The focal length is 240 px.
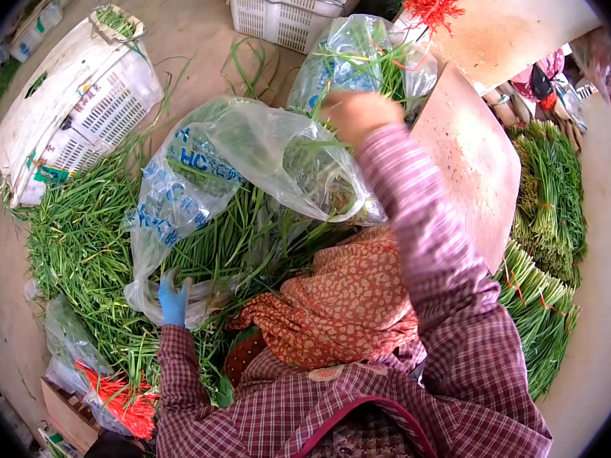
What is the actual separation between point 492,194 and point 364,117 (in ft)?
1.530

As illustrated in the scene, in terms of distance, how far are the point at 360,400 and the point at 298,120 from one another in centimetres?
43.7

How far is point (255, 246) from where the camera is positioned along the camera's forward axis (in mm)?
580

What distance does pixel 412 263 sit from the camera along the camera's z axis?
9.94 inches

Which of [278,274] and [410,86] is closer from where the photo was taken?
[410,86]

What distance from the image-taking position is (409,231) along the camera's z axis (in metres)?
0.240

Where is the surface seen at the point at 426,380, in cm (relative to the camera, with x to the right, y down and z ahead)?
(16.8, 21.1, 24.3)

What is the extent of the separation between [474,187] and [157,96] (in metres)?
0.987

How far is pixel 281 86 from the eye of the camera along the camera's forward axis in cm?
72.7

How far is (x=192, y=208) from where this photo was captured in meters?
0.496

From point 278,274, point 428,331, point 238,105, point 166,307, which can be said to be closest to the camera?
point 428,331

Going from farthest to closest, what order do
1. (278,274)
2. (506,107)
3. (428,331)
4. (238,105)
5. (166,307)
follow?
(506,107)
(278,274)
(238,105)
(166,307)
(428,331)

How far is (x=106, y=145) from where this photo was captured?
537mm

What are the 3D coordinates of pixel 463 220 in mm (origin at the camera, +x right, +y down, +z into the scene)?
(333, -16, 413)

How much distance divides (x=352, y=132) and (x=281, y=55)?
765 millimetres

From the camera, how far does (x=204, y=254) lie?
58.9cm

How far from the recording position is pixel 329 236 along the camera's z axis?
0.638 meters

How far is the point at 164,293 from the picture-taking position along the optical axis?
424mm

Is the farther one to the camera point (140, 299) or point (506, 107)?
point (506, 107)

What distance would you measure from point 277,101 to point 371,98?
0.598 m

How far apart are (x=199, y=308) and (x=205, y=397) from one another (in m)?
0.244

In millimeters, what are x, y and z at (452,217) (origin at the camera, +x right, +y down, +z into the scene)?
(176, -13, 240)

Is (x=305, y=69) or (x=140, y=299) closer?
(x=140, y=299)
